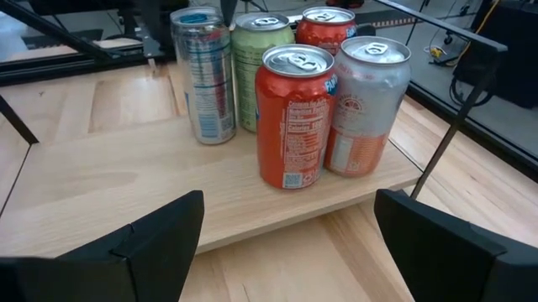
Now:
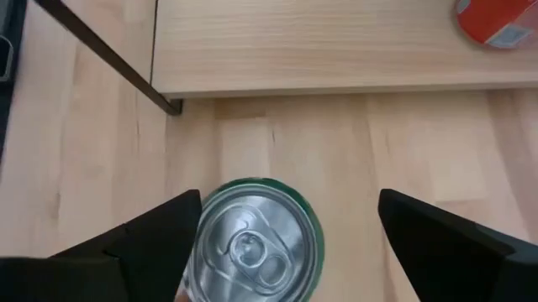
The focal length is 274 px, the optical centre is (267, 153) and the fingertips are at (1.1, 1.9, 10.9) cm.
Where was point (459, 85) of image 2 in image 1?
[279, 223]
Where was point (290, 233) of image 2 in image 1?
out of view
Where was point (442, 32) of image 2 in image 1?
[257, 187]
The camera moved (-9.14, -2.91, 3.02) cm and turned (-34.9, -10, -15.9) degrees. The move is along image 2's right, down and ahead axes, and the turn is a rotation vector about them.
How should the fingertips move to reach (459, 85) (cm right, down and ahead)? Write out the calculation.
In image 1: (279, 223)
Lens distortion: small
Without the rotation = (279, 223) rotated by (34.9, 10, 15.9) degrees = (334, 60)
Shift in x = 334 − 459 = -125 px
Pixels from centre = 334 − 267 = 67 px
Depth = (focal length × move right − pixels from centre × move ahead) ÷ shift = (274 × (-9.14) − 67 × 3.02) ÷ (-125) = (-2504.36 − 202.34) ÷ (-125) = -2706.7 ÷ (-125) = 21.7 cm
Right of the camera ≈ 15.5 cm
Down from the camera ≈ -5.4 cm
From the fingertips = (right, down, depth) − fingertips = (15.5, -5.4, 21.7) − (1.1, 1.9, 10.9) = (14.4, -7.3, 10.8) cm
Between the fingers? no
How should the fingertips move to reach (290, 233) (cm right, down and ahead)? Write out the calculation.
In image 1: out of view, so can't triangulate
Depth by eye ≈ 10.9 cm
Right of the camera = (x − centre x) × depth ÷ focal length = (290 − 267) × 10.9 ÷ 274 = 0.9 cm
Down from the camera = (y − centre y) × depth ÷ focal length = (233 − 153) × 10.9 ÷ 274 = 3.2 cm
From the fingertips = (right, down, depth) − fingertips = (0.9, 3.2, 10.9) − (1.1, 1.9, 10.9) = (-0.2, 1.3, 0.0) cm
Between the fingers? maybe
